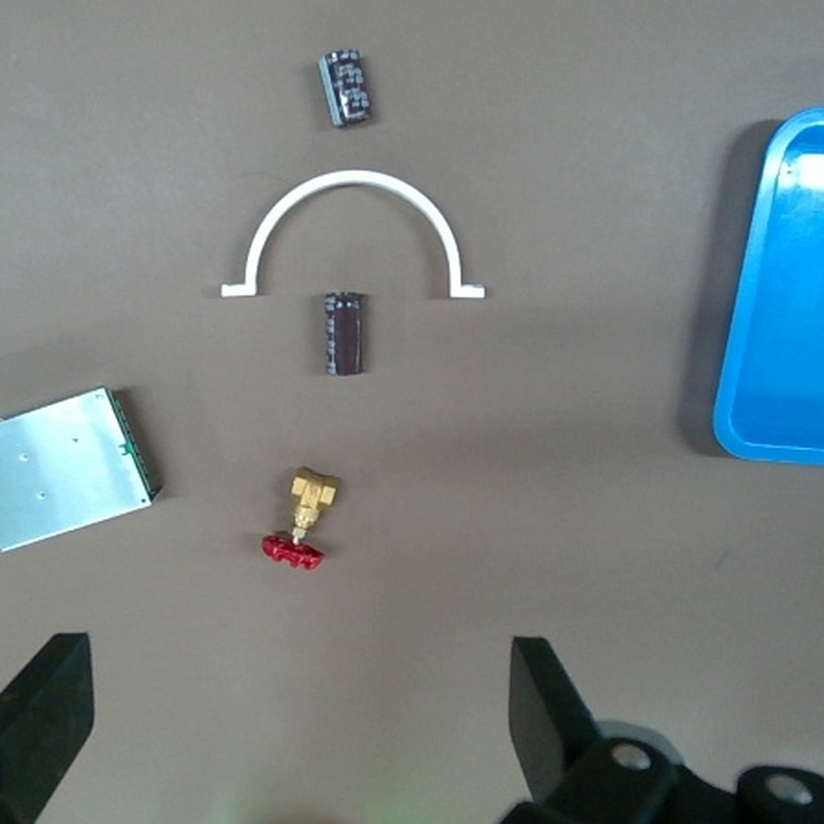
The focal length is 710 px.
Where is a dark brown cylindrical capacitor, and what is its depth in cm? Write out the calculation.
Location: (344, 333)
Opposite edges: (345, 292), (345, 375)
Apparent span = 375 - 292 = 83 px
Real span ~ 6.2 cm
Depth = focal length * real span / apparent span = 710 * 6.2 / 83 = 53.0 cm
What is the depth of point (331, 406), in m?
0.58
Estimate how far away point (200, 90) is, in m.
0.52
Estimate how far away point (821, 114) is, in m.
0.51
